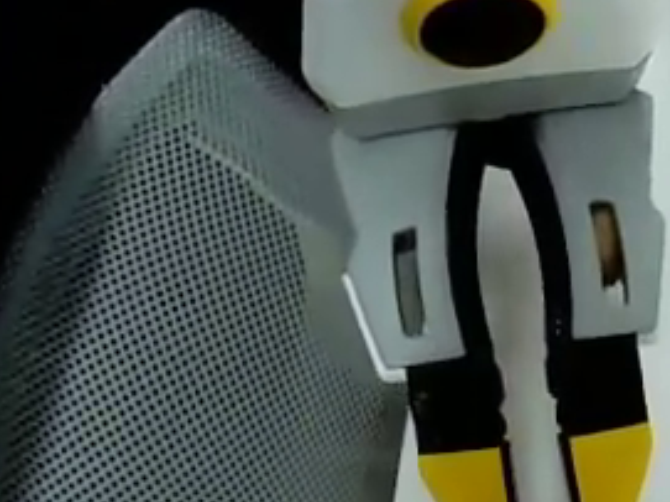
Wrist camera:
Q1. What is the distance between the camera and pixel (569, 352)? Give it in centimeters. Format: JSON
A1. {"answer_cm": 11.0}

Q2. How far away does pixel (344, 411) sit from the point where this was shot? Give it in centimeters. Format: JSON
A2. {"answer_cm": 25.3}

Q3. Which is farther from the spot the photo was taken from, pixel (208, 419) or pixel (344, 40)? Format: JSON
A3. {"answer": "pixel (208, 419)"}

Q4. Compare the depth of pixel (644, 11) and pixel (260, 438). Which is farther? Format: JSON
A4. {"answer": "pixel (260, 438)"}

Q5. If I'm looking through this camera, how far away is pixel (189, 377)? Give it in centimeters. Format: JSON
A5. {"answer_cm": 20.4}

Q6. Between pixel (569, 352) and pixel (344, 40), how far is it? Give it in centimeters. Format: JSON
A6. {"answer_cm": 8.4}

